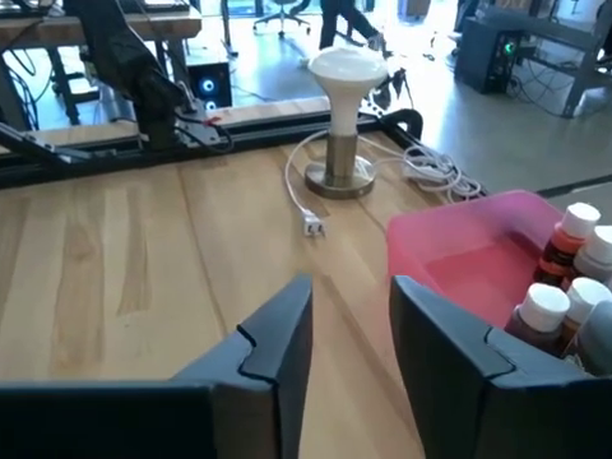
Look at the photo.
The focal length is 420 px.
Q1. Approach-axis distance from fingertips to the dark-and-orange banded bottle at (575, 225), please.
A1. Around 25.0 cm to go.

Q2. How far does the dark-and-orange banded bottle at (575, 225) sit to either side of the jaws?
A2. 21.7 cm right, more or less.

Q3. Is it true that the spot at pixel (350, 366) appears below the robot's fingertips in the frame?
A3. Yes.

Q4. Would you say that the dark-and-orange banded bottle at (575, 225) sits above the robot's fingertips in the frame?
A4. Yes.

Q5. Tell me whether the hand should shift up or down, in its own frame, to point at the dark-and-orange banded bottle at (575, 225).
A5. Shift down.

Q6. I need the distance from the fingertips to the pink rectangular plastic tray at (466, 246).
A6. I estimate 38.6 cm.

